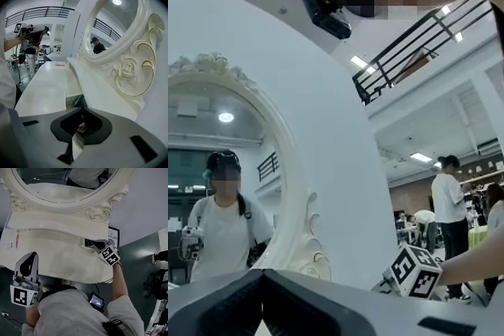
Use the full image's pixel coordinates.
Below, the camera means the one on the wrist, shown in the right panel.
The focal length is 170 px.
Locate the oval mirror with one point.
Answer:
[207,185]

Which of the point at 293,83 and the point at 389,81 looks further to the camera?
the point at 389,81

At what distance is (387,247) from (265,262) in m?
0.631

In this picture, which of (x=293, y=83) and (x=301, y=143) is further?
(x=293, y=83)

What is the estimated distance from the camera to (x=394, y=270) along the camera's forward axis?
0.340 meters

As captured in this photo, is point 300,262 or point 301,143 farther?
point 301,143

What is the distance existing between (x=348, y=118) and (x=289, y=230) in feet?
2.156

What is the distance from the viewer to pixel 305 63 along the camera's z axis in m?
0.830

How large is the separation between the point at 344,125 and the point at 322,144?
23.5cm

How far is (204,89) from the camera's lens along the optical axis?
0.399 metres

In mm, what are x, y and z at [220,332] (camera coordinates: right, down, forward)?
(-41, 72, 45)

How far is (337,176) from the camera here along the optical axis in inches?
25.96

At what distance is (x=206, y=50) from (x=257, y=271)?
67.2cm

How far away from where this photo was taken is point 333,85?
945 millimetres

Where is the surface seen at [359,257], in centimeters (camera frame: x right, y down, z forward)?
(10.3, 31.9, 62.6)

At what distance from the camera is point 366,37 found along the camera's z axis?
158.49 inches

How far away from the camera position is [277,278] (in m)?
0.087

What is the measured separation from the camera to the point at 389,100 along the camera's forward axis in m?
2.941
